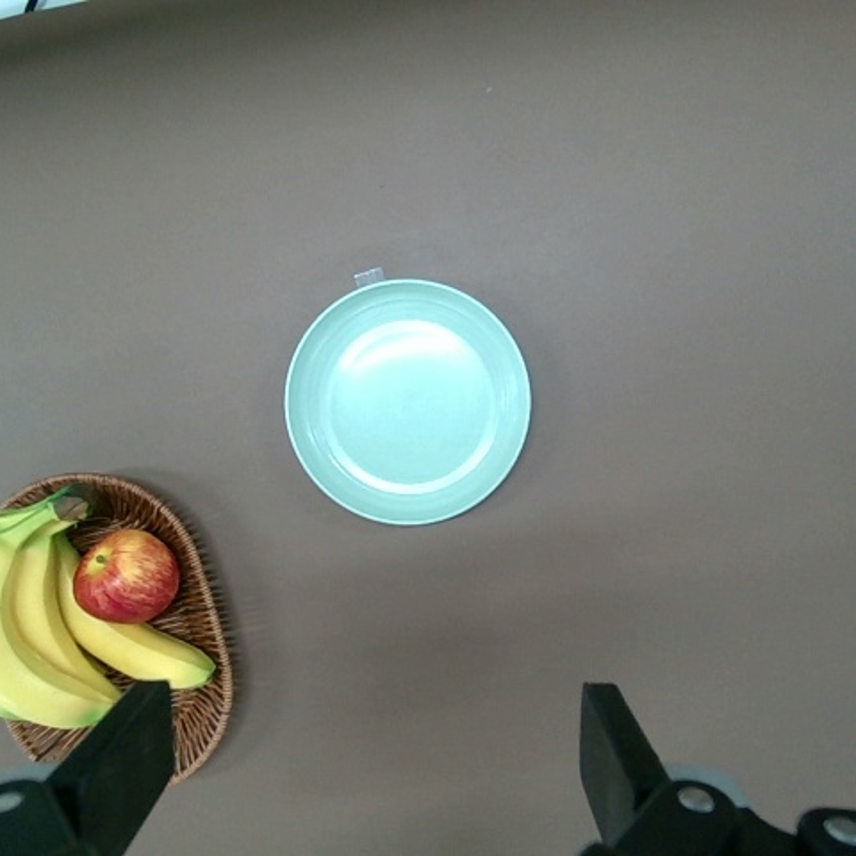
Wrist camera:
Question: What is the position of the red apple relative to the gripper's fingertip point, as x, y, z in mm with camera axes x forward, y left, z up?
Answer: (366, 219, -52)

